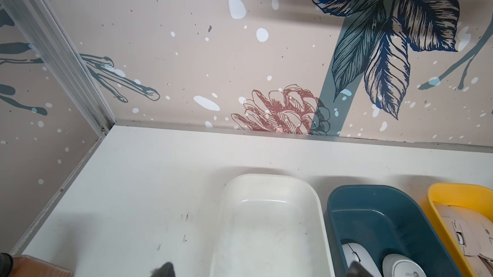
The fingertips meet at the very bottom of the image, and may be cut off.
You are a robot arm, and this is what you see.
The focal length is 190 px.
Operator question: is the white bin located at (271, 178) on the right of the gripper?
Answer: yes
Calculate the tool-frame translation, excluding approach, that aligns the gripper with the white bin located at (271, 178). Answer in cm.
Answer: right by 2.2 centimeters, down by 8.8 centimeters
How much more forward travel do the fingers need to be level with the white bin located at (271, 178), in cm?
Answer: approx. 22.9 centimeters
